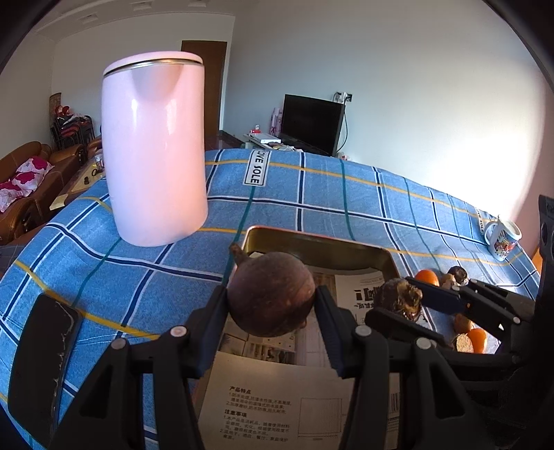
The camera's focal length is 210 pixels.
If the tall pink kettle and the round dark brown fruit at [271, 294] swapped places, would the tall pink kettle end up closer to the camera than it is now? Answer: yes
A speaker who always confuses left and right asks for 'the right one' of the round dark brown fruit at [271, 294] and the tall pink kettle in this picture. Which do they actually want, the round dark brown fruit at [271, 294] or the tall pink kettle? Answer: the tall pink kettle
For an observer way out past the round dark brown fruit at [271, 294] and the tall pink kettle, facing the camera, which would be the background object, the round dark brown fruit at [271, 294] or the tall pink kettle? Answer: the round dark brown fruit
If the photo is cropped starting at the upper edge, would the round dark brown fruit at [271, 294] be removed before the tall pink kettle? Answer: no
A lid slides in horizontally and hides the tall pink kettle only after hiding the round dark brown fruit at [271, 294]. From which side of the image does it enter: right or left? Answer: right
